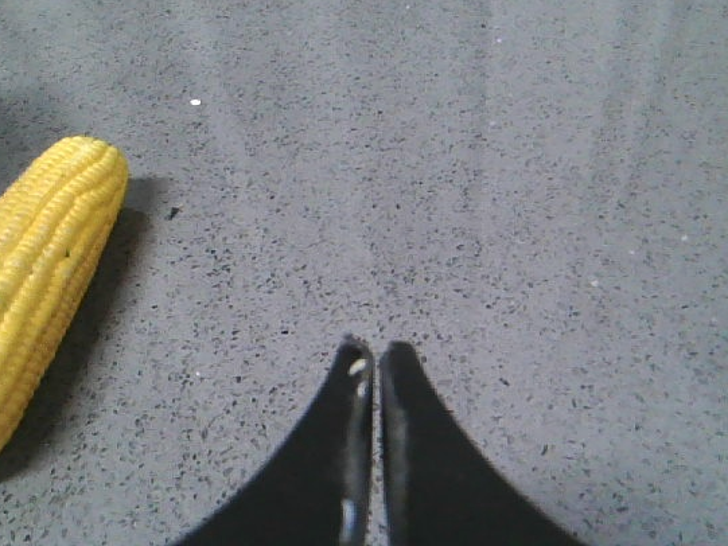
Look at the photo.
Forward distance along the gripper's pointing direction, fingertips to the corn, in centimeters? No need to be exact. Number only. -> 12
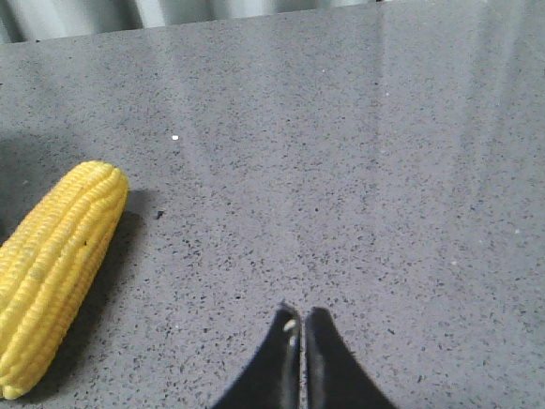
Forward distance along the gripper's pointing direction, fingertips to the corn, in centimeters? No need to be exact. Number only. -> 12
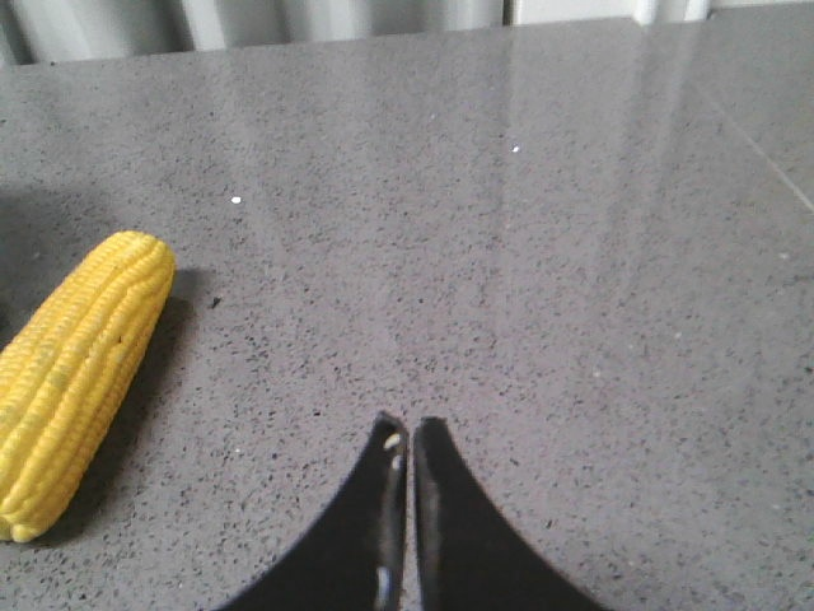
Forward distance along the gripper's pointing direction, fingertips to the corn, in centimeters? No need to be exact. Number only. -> 13
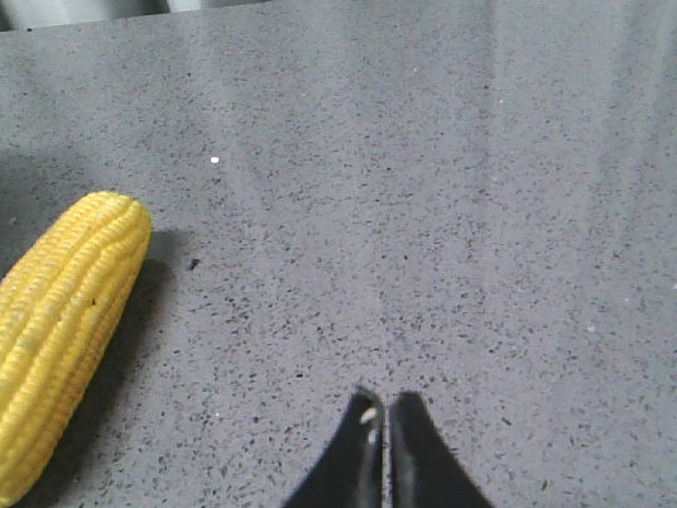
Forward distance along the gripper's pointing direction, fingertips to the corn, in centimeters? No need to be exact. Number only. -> 13
